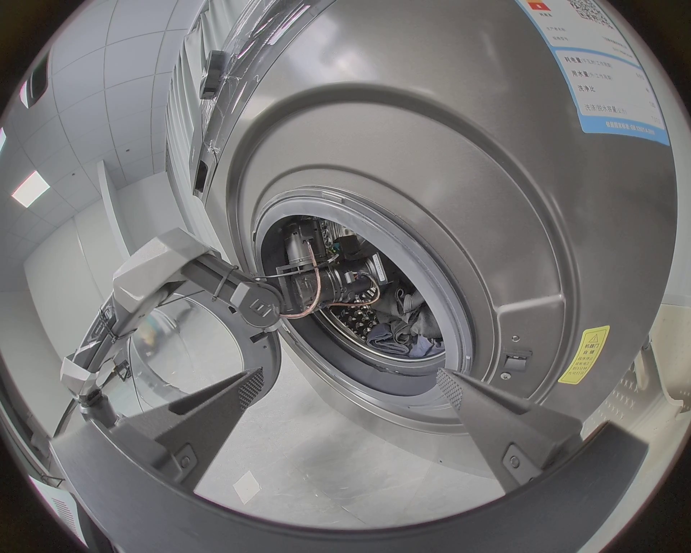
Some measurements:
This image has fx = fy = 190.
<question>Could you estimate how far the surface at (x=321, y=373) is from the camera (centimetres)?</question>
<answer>39.2 centimetres</answer>
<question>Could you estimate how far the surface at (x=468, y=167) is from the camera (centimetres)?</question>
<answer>7.0 centimetres</answer>
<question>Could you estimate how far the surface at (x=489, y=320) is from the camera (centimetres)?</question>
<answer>10.4 centimetres</answer>
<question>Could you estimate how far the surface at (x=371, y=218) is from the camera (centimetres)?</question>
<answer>11.8 centimetres</answer>
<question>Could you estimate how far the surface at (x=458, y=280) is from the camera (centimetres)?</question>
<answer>10.5 centimetres</answer>
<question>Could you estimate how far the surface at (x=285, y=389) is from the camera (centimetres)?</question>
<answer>72.6 centimetres</answer>
